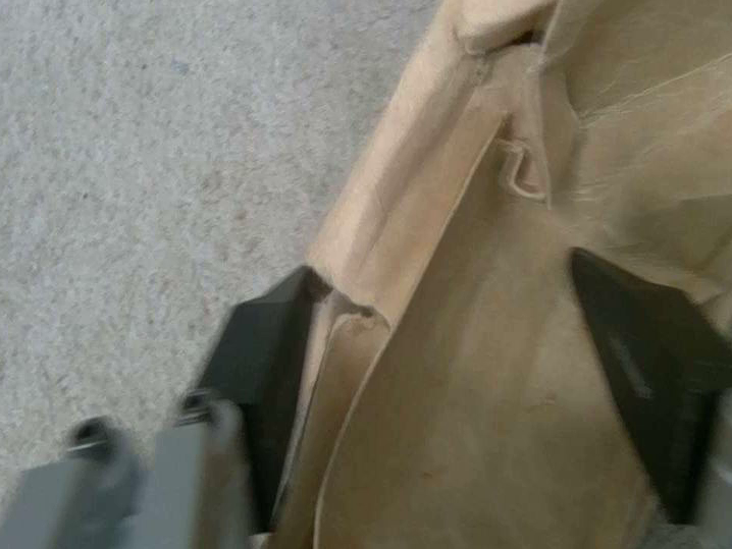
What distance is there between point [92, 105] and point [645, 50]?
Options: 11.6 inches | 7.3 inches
7.3 inches
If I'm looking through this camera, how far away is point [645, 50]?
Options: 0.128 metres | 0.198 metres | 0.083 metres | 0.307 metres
0.128 metres
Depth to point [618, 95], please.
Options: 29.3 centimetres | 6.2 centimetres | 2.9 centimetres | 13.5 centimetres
13.5 centimetres
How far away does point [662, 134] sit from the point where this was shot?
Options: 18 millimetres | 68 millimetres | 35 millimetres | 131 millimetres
131 millimetres
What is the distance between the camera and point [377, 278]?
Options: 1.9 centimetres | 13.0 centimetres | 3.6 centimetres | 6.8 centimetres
13.0 centimetres
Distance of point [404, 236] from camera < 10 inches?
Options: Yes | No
Yes
